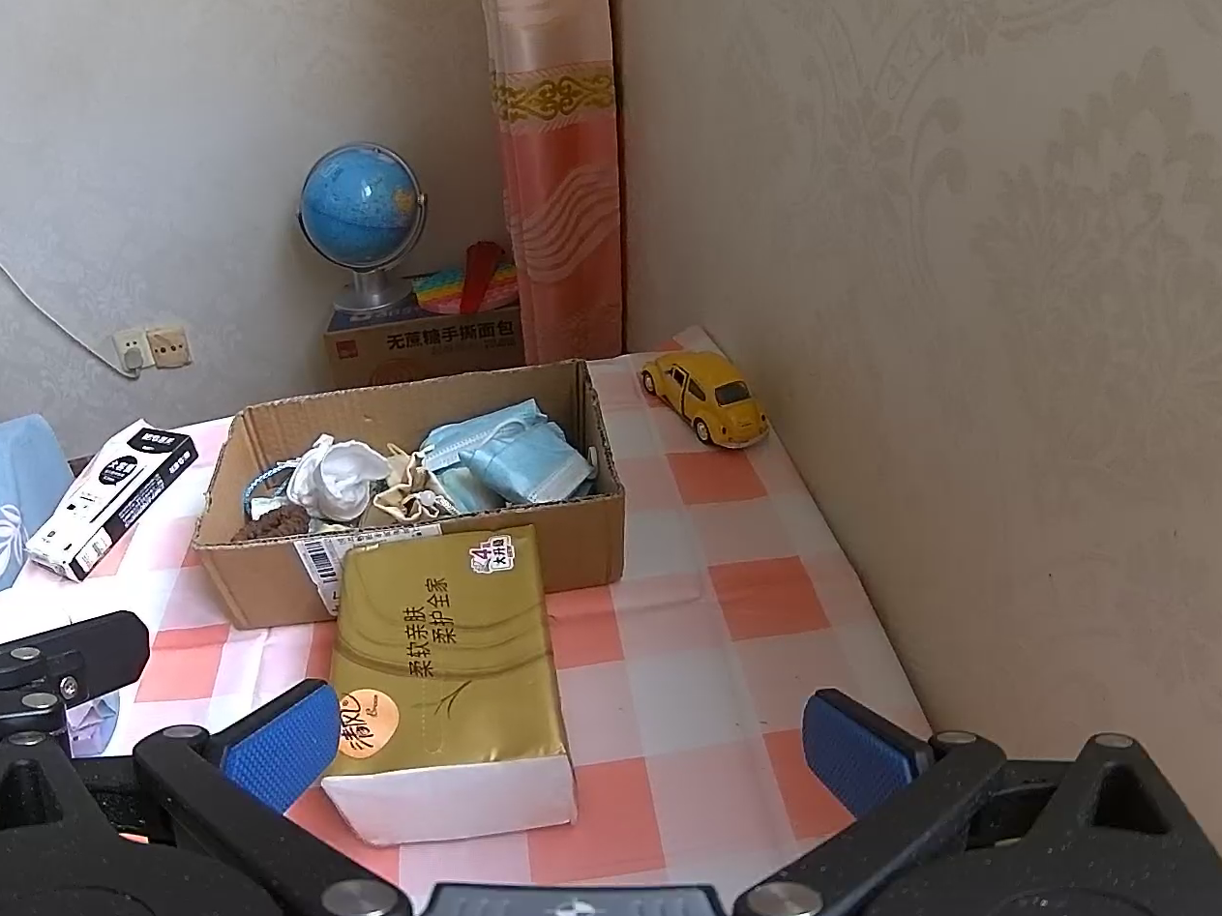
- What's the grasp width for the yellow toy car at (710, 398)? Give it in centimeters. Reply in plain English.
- Width-wise, the yellow toy car at (710, 398) comes in at 5.3 centimeters.
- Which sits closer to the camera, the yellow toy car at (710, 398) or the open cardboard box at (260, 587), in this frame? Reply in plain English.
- In the comparison between the yellow toy car at (710, 398) and the open cardboard box at (260, 587), the closer to the camera is the open cardboard box.
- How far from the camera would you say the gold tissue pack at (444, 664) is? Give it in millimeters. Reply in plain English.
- The gold tissue pack at (444, 664) sits 283 millimeters from the camera.
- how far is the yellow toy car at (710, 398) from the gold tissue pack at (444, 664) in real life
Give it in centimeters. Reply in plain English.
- In the real scene, the gold tissue pack at (444, 664) and the yellow toy car at (710, 398) are separated by 27.9 centimeters, point to point.
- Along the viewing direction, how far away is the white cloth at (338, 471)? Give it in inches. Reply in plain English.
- The white cloth at (338, 471) appears at a camera distance of 14.2 inches.
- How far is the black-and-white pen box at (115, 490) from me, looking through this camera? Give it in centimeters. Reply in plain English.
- In this image, the depth of the black-and-white pen box at (115, 490) is roughly 46.7 centimeters.
